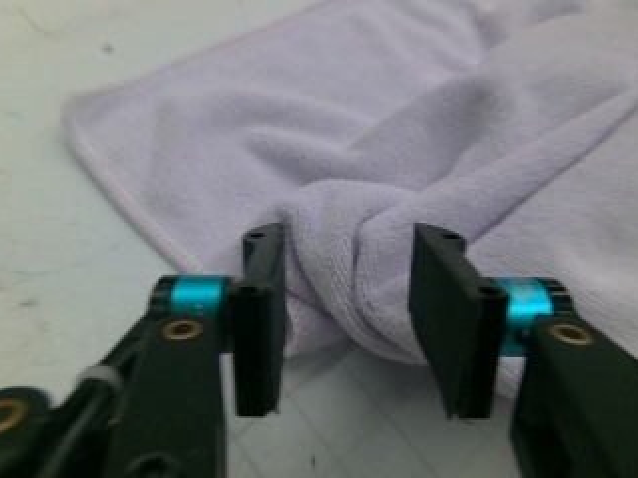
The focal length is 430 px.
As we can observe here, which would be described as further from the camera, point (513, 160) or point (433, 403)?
point (513, 160)

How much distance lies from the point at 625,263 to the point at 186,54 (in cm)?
21.2

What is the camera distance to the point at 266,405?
80mm

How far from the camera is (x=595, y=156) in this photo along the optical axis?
0.155m

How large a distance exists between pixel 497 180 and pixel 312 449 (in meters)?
0.106

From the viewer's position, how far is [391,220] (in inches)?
5.15

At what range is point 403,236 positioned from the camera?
0.129m

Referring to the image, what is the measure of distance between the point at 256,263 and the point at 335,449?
0.231 feet

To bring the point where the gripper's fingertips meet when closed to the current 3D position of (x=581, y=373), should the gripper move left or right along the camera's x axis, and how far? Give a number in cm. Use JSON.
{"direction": "right", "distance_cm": 3.2}

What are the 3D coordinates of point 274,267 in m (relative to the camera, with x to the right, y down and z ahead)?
(-0.009, 0.006, 0.086)

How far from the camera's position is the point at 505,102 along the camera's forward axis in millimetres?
182

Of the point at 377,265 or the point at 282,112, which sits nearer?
the point at 377,265

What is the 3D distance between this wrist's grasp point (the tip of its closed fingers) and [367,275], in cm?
1.0

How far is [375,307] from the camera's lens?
4.49 inches

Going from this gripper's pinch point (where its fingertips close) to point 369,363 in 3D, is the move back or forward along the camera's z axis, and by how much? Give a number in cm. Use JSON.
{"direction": "forward", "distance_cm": 2.6}

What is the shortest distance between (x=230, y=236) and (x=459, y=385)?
0.352ft

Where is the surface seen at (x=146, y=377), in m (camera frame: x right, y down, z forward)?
(-0.024, 0.020, 0.060)

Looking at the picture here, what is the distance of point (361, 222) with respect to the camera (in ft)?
0.430

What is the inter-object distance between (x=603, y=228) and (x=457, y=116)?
76 mm

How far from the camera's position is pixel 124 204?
16.7 centimetres

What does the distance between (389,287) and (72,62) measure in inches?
7.85

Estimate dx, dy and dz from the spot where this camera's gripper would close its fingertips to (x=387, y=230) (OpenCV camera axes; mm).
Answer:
(14, -10, 14)

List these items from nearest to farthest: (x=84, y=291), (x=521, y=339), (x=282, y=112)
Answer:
(x=521, y=339) < (x=84, y=291) < (x=282, y=112)

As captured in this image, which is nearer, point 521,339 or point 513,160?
point 521,339

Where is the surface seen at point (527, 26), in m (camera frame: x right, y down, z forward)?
(0.121, -0.123, 0.252)

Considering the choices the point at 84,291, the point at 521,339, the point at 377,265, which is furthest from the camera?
the point at 84,291

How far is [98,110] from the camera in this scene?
0.195 m
